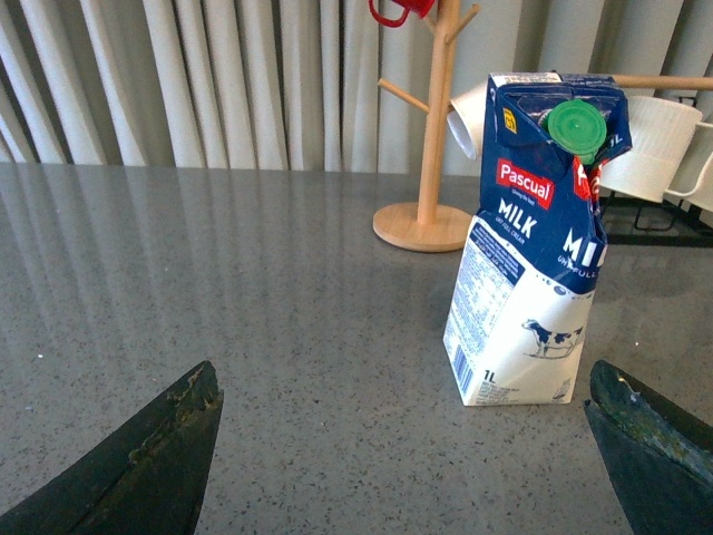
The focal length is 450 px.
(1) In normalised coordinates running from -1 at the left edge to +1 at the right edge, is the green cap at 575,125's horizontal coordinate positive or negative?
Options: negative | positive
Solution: positive
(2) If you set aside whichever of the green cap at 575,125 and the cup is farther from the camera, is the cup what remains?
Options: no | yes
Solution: no
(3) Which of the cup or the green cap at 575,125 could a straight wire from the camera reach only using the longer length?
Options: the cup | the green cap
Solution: the cup
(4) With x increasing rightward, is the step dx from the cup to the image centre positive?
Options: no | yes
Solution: no
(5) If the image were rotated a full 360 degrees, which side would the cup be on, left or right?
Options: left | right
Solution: right
